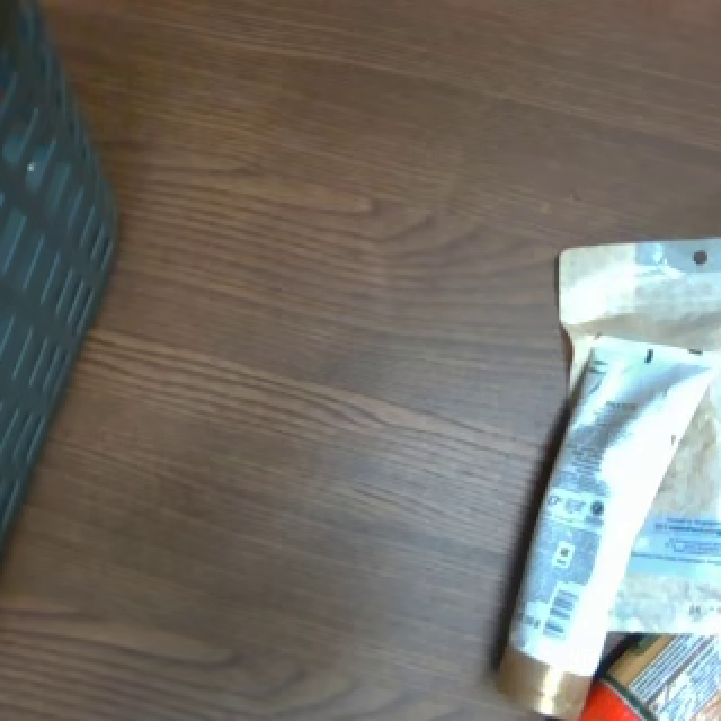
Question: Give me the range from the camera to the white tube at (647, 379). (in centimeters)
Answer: 40.9

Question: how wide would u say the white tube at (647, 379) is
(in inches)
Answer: 2.0

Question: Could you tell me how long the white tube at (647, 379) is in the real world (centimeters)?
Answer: 21.2

